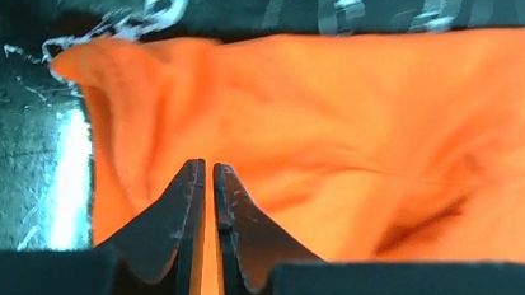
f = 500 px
### Measure how far the orange cloth at column 463, row 144 is from the gripper's fingertips. Report lengths in centimetres. No need to be exact. Answer in JSON.
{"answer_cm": 21}

